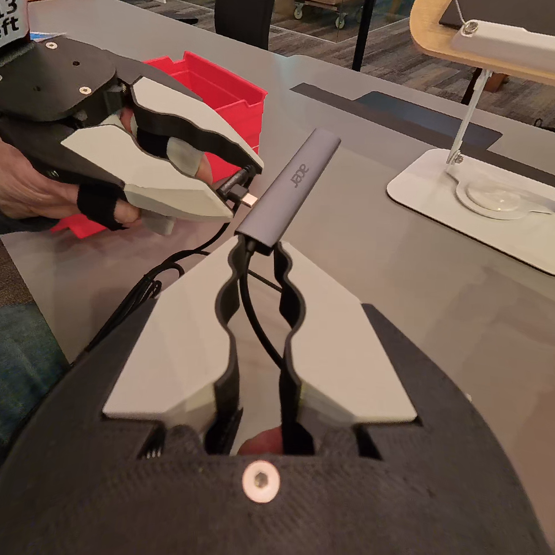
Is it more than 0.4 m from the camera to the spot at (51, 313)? no
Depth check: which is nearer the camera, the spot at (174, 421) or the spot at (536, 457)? spot at (174, 421)
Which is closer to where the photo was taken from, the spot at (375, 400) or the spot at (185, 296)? spot at (375, 400)
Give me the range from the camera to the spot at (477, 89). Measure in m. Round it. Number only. 0.34
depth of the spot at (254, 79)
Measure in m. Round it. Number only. 0.67
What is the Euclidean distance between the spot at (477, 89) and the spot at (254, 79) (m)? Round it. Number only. 0.49
